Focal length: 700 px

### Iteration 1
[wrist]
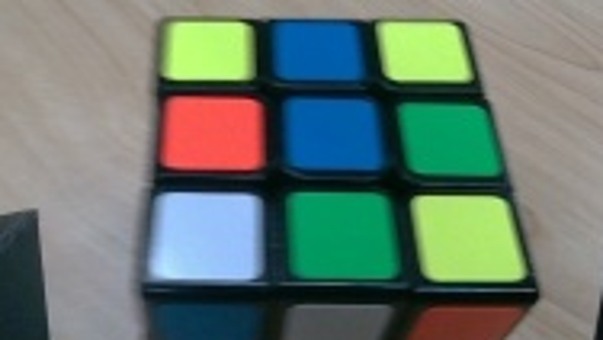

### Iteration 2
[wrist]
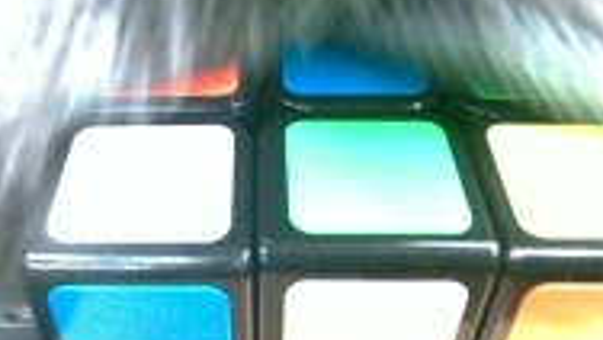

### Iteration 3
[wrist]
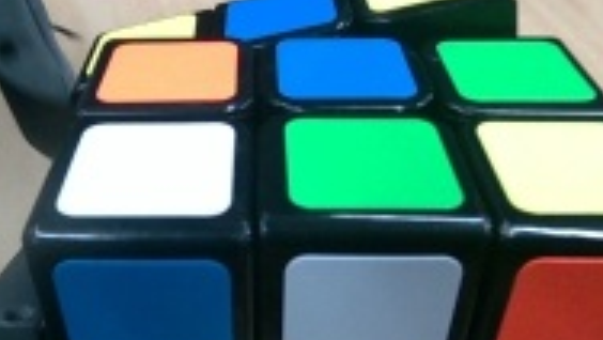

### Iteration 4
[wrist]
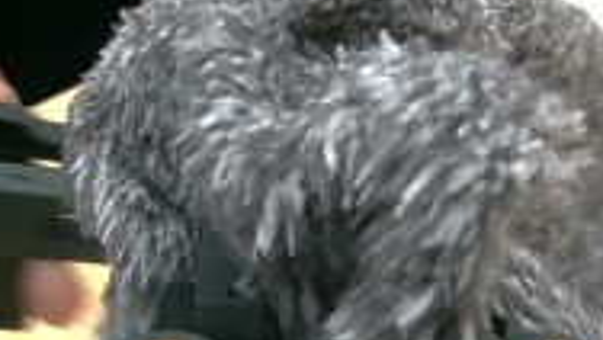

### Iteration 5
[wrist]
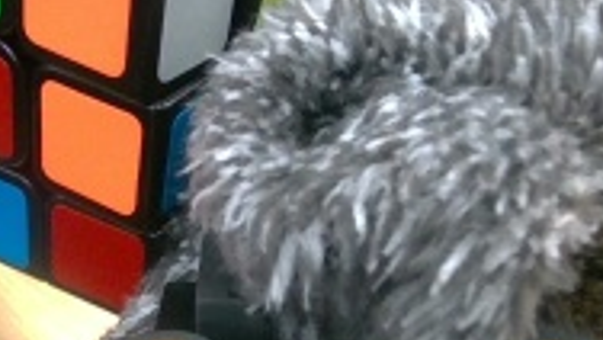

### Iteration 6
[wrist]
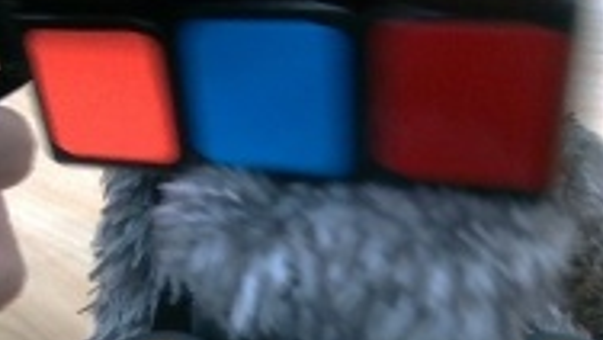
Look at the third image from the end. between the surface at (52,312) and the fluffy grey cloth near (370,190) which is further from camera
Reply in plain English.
The surface at (52,312) is the farther one.
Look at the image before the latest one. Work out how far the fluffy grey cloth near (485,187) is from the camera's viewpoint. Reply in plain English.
The depth is 71 millimetres.
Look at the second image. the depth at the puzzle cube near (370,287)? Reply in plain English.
The camera is 64 millimetres from the puzzle cube near (370,287).
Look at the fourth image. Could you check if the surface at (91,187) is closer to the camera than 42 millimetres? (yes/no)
no
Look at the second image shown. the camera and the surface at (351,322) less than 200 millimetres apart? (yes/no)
yes
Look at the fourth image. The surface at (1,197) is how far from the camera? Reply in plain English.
It's 142 millimetres away.
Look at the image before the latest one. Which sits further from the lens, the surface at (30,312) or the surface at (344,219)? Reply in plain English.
My answer is the surface at (30,312).
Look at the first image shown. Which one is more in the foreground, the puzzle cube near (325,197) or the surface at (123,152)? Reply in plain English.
The puzzle cube near (325,197).
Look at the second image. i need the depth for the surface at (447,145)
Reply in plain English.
The depth is 72 millimetres.
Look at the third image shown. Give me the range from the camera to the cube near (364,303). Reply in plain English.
68 millimetres, roughly.
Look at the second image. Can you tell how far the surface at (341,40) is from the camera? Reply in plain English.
The surface at (341,40) sits about 78 millimetres away.
